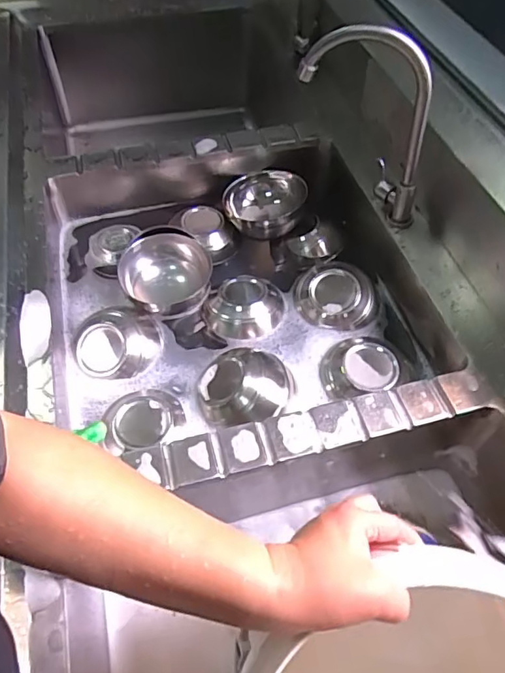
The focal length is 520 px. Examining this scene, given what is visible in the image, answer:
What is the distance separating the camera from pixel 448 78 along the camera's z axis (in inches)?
27.75

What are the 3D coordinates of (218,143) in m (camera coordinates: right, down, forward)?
(-0.061, -0.345, 0.909)

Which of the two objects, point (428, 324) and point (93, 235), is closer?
point (428, 324)

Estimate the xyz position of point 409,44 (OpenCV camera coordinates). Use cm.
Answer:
(18.2, -33.9, 58.7)

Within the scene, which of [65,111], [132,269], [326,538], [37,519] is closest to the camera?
[37,519]

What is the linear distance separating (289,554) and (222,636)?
0.405 meters

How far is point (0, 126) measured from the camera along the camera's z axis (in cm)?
87.0

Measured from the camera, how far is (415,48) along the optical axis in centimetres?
59.3

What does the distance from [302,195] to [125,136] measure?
2.421ft

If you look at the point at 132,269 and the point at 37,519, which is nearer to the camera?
the point at 37,519

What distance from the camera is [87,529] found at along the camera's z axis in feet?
0.995

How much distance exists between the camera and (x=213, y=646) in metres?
0.647

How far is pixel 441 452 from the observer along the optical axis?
727 mm

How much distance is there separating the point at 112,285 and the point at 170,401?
24.8 cm

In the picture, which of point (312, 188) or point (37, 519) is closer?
point (37, 519)

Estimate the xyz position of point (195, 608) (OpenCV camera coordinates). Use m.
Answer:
(-0.034, 0.162, 0.318)

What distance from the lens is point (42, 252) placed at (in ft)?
2.491

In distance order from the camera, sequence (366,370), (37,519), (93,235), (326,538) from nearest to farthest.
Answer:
(37,519), (326,538), (366,370), (93,235)

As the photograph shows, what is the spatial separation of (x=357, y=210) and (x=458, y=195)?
8.18 inches

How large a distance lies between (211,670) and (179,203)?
74.2 centimetres

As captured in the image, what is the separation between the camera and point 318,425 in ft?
1.976

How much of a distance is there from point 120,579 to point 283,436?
1.002 feet

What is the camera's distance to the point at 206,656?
2.108 feet
